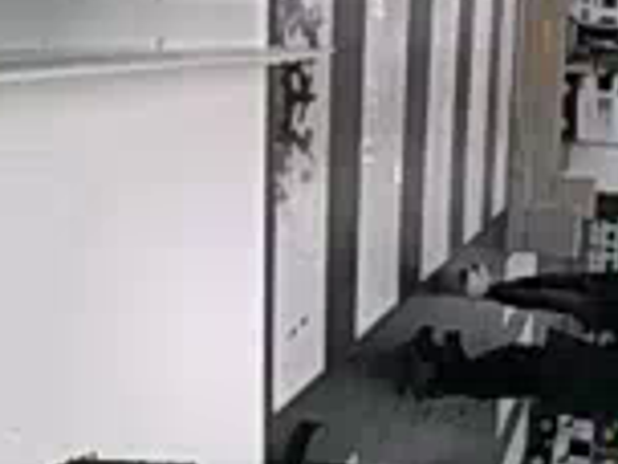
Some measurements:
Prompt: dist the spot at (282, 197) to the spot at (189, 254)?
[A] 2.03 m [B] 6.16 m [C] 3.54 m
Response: [A]

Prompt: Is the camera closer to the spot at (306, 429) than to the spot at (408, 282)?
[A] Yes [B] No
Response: [A]

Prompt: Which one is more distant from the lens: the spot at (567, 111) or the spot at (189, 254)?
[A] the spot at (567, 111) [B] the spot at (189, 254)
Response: [A]

